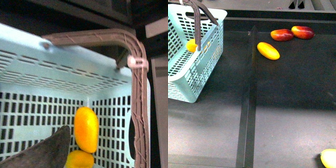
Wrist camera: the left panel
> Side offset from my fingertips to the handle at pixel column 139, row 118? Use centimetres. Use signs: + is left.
-2
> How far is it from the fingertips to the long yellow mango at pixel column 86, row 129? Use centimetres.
34
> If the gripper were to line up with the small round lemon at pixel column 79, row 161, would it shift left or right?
left
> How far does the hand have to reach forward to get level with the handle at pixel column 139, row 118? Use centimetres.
6
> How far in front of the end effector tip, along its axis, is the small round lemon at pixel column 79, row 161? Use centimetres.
20
